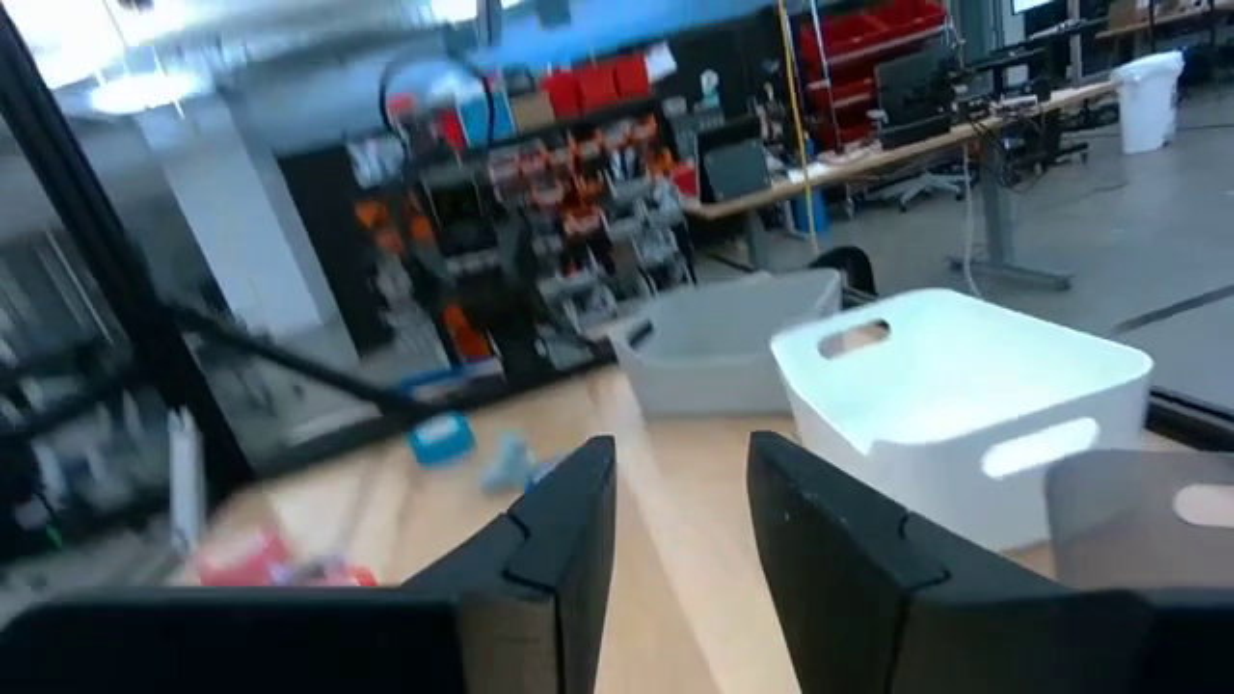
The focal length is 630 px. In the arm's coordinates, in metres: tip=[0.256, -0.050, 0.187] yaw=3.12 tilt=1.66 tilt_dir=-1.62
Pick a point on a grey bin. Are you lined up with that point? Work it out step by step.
Grey bin: at (683, 374)
Going straight down, the gripper lands: below the picture
Gap right in the picture ≈ 0.008 m
Gap up in the picture ≈ 0.402 m
Picture right, in the arm's axes = (cos(yaw), sin(yaw)) = (cos(3.12), sin(3.12)) = (-1.000, 0.022)
Picture up, in the arm's axes = (-sin(yaw), cos(yaw)) = (-0.022, -1.000)
Move = gap right · picture right + gap up · picture up = 0.008 · (-1.000, 0.022) + 0.402 · (-0.022, -1.000) = (-0.017, -0.402) m
Goal = tip + move = (0.256, -0.050) + (-0.017, -0.402) = (0.239, -0.452) m
Length of the move = √((-0.017)² + (-0.402)²) = 0.402 m
Lined up (within 0.02 m)? 0.402 ≥ 0.02, so no
